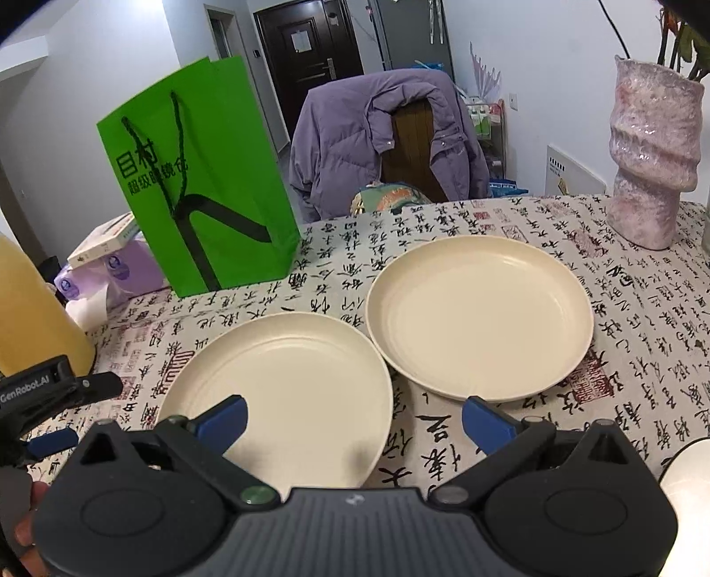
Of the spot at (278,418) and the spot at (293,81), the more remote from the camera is the spot at (293,81).
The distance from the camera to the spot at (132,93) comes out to 1724 millimeters.
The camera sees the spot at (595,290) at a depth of 280 millimeters.
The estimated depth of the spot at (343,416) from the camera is 247 millimeters.
